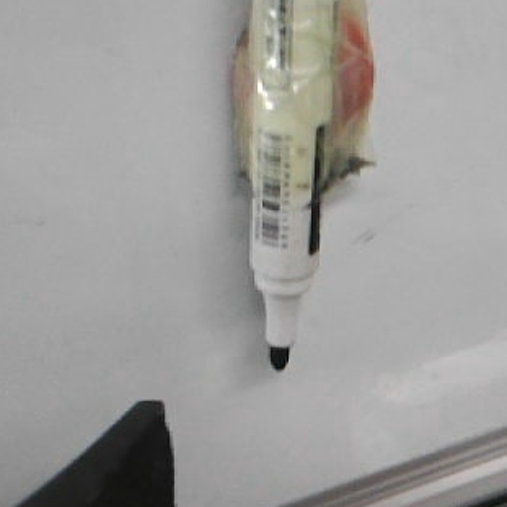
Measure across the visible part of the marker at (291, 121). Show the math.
Real size: about 1.5 cm
Edge pixels: (253, 119), (328, 123)
Apparent size = sqrt((328 - 253)^2 + (123 - 119)^2) = 75 px
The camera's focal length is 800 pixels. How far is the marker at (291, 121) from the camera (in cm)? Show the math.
Depth = focal length * real size / apparent size = 800 * 1.5 / 75 = 16.0 cm
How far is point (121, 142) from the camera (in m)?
0.178
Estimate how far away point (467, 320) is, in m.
0.217
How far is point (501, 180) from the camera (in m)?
0.203
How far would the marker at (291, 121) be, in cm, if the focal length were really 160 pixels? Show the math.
Depth = focal length * real size / apparent size = 160 * 1.5 / 75 = 3.2 cm
